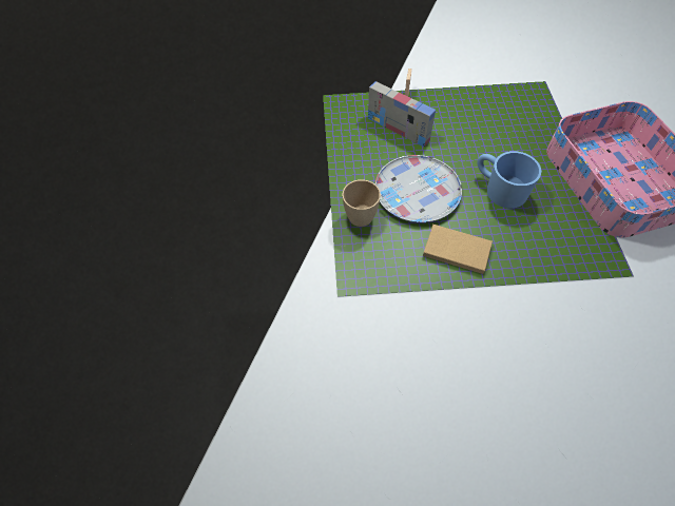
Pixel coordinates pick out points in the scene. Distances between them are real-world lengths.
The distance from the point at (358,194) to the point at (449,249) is 17 centimetres.
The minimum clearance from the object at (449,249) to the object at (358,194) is 9 centimetres.
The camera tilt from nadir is 32 degrees.
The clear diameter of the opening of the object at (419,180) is 14 centimetres.
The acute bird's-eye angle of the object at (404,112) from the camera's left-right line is 38 degrees.
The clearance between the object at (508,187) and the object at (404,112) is 10 centimetres.
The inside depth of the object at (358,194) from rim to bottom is 5 centimetres.
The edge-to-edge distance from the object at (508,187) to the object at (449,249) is 8 centimetres.
